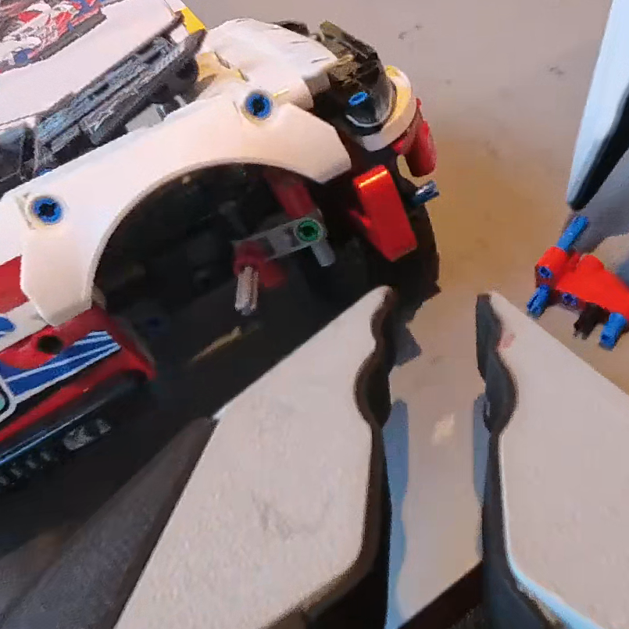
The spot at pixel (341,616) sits 6.8 cm from the camera.
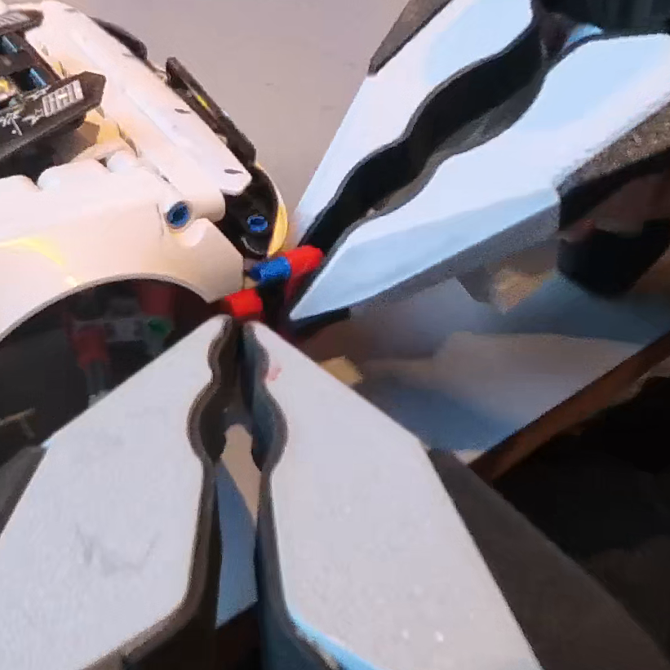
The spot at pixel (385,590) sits 7.4 cm from the camera.
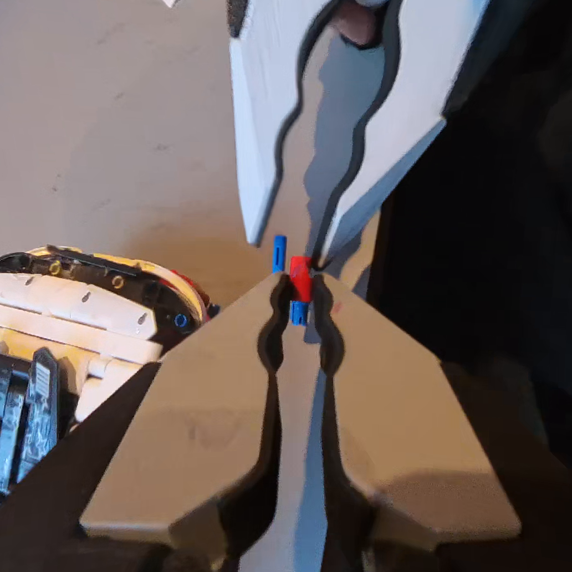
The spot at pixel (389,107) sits 14.4 cm from the camera.
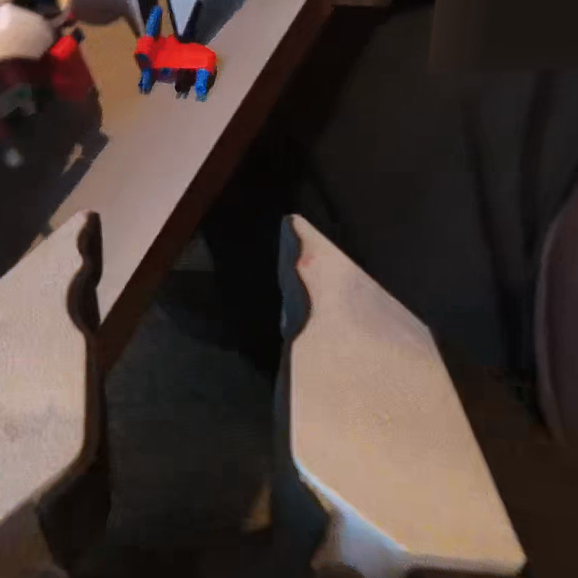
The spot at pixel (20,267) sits 10.2 cm from the camera.
